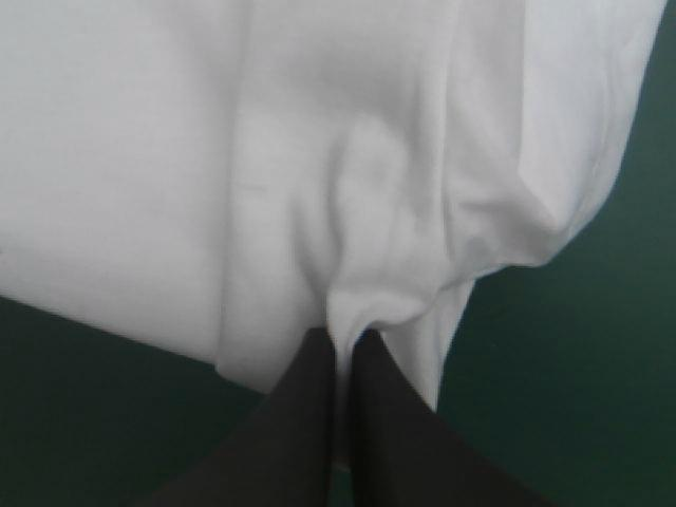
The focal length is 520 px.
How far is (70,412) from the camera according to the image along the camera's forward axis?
20.5cm

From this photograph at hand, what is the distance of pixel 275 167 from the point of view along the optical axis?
0.152 m

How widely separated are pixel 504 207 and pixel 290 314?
0.064 metres

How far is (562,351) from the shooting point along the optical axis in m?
0.169

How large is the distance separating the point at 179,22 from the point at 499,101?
9.9cm

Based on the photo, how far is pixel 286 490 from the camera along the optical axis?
0.062m

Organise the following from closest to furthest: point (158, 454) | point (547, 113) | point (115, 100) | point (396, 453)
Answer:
point (396, 453) → point (547, 113) → point (115, 100) → point (158, 454)

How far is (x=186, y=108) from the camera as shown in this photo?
6.59 inches

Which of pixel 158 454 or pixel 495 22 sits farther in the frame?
pixel 158 454

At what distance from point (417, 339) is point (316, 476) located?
0.256 ft

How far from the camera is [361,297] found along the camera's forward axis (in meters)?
0.130

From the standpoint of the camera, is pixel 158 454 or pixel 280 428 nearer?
pixel 280 428

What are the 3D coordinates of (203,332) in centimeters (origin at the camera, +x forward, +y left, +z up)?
(17.1, 4.4, -3.4)

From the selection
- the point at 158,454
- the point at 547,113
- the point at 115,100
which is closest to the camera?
the point at 547,113

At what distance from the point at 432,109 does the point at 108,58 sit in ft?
0.340

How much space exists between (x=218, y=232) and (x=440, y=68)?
0.084 metres

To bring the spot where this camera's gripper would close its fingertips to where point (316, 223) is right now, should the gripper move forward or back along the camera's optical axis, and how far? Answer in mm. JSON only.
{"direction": "forward", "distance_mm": 24}

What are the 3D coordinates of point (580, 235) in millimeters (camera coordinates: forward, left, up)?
(159, -74, -2)

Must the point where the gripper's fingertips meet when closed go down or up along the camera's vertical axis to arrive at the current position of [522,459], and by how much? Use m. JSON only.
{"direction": "down", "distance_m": 0.047}

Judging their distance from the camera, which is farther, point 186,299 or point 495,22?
point 186,299

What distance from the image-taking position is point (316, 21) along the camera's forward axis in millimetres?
147

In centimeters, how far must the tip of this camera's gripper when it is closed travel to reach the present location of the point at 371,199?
4.6

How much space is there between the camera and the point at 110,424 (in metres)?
0.204

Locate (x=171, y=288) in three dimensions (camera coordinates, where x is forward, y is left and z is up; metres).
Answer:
(0.171, 0.054, -0.019)

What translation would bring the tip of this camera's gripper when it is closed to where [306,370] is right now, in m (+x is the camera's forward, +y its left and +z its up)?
(-0.025, 0.007, 0.006)

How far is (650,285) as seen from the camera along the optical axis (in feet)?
0.524

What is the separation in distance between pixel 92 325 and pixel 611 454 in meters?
0.179
